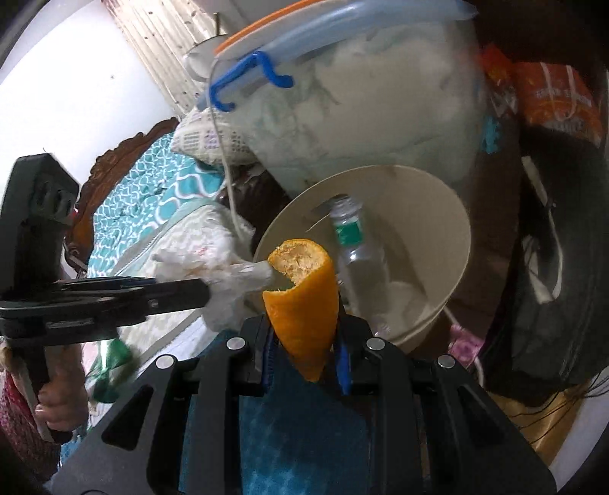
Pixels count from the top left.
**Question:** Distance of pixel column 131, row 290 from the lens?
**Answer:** 3.9 inches

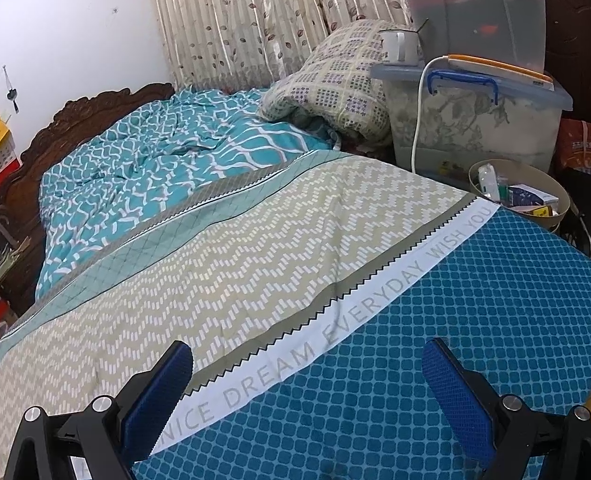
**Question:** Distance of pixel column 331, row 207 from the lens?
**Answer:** 17.2 inches

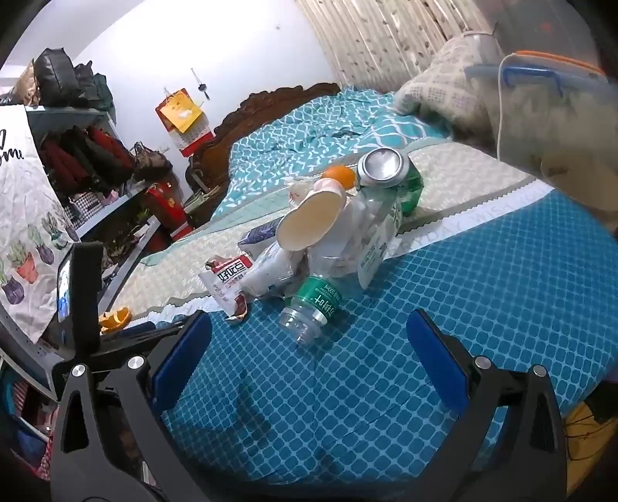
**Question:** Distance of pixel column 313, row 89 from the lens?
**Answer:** 80.3 inches

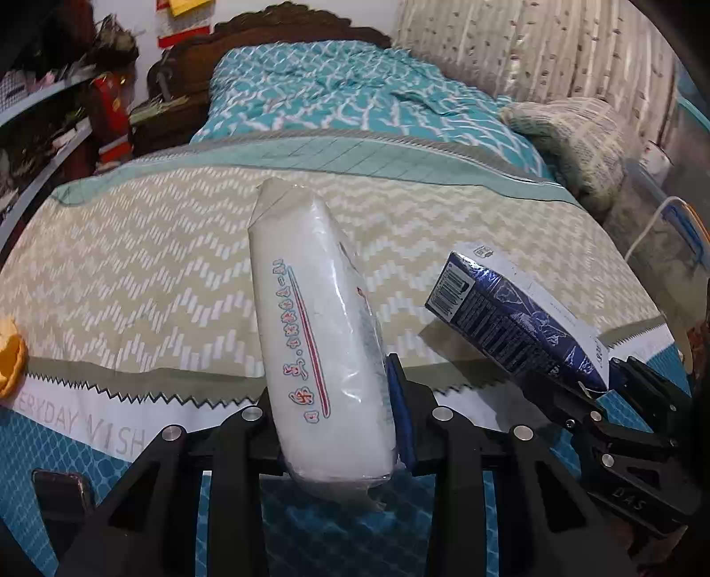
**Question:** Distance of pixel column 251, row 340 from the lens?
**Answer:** 6.6 inches

